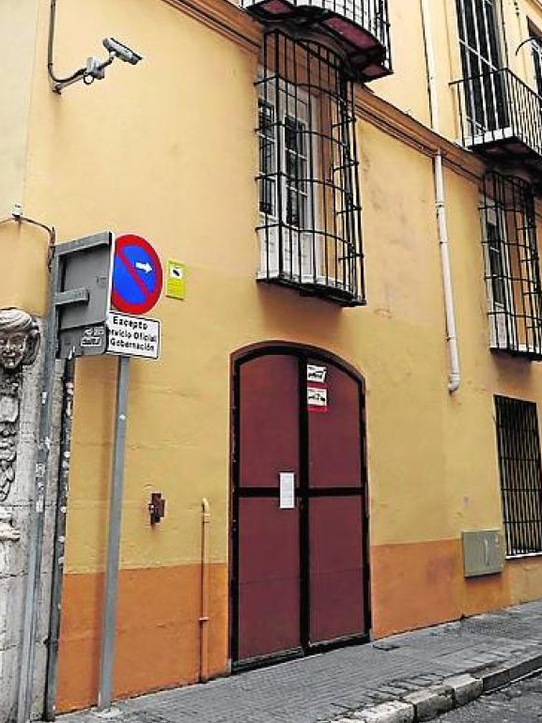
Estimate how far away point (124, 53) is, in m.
5.54
